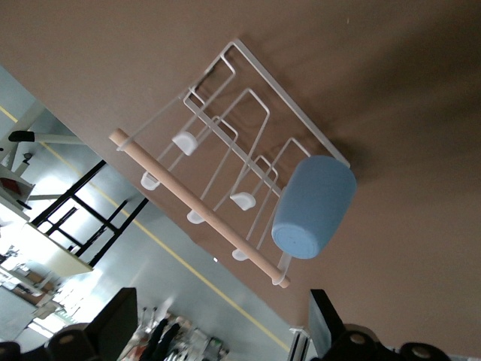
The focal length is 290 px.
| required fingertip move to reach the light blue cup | right 8.0 cm, then up 2.8 cm, then forward 12.7 cm |
